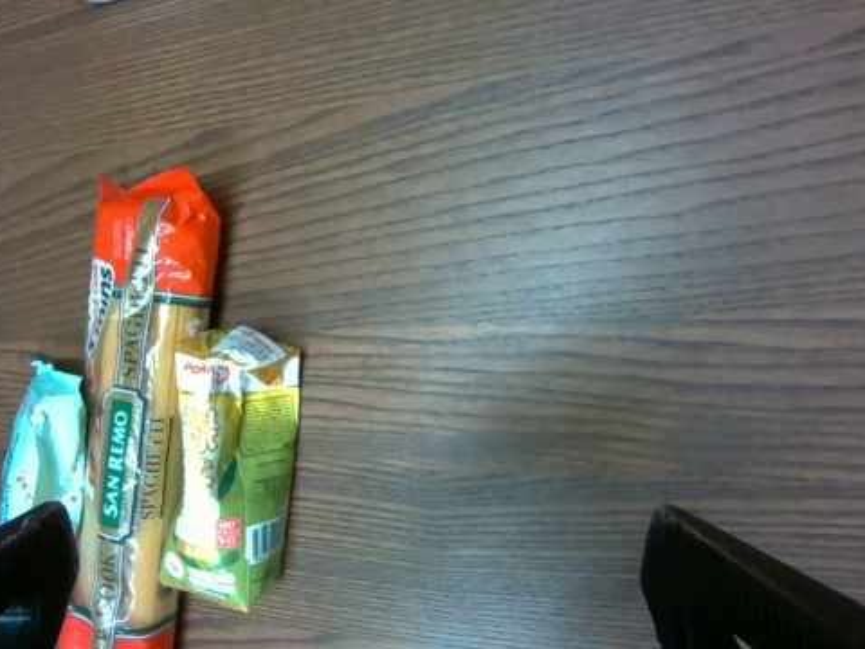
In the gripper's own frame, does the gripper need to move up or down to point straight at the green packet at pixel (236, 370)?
Down
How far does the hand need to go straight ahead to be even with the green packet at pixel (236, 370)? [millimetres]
176 millimetres
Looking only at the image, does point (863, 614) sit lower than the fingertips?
Yes
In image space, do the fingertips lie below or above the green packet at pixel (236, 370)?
Below
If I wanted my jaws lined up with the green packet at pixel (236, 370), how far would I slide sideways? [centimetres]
Left: 5.9 centimetres
